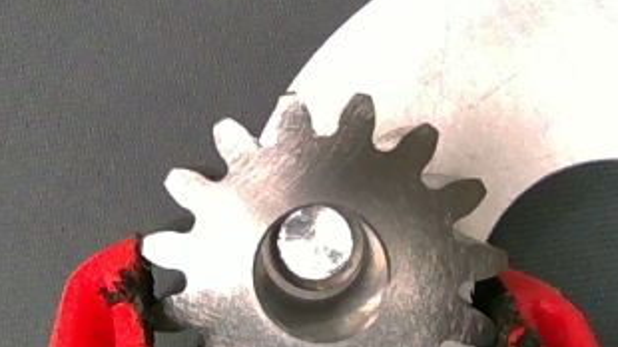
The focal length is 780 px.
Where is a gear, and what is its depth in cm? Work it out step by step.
Location: (325, 264)
Edge pixels: (178, 325), (454, 232)
Size in pixels = √((454 − 178)² + (325 − 232)²) = 291 px
True size ≈ 3.2 cm
Distance from the camera = focal length × true size ÷ size in pixels = 780 × 3.2 ÷ 291 = 8.6 cm
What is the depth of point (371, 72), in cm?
13.8
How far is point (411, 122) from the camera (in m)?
0.136
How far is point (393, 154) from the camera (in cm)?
8.8
